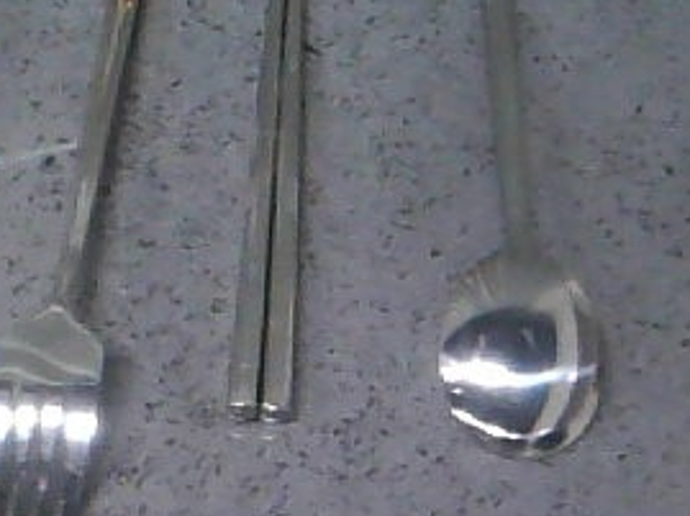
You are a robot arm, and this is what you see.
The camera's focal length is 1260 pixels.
How far back from the lens is the spot at [101, 201] (mm)? Use a full sentence. Answer: From the viewpoint of this photo, the spot at [101, 201] is 310 mm away.
How far from the camera would you say the spot at [452, 6] is (mm)? Use a full sentence. Answer: The spot at [452, 6] lies at roughly 357 mm from the camera.
Kindly provide the distance between the spot at [347, 16] and the spot at [373, 491]. Use mm. Use a full sentence. Answer: The Euclidean distance from the spot at [347, 16] to the spot at [373, 491] measures 144 mm.
How far from the camera would you say the spot at [124, 80] is (mm)? Use a full sentence. Answer: The range from the camera to the spot at [124, 80] is 334 mm.
